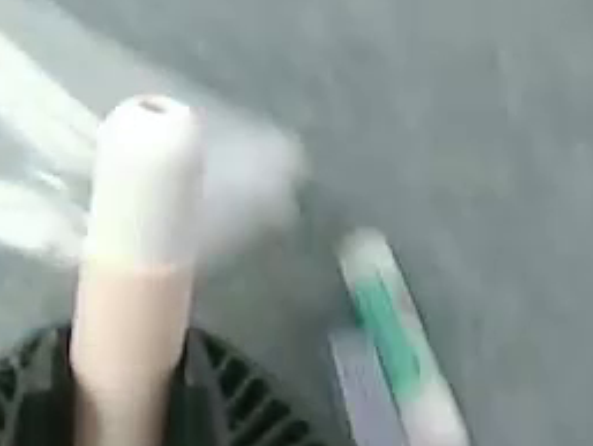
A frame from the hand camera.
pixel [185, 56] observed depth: 482 millimetres
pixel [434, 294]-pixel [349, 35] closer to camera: Pixel [434, 294]
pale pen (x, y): [128, 296]
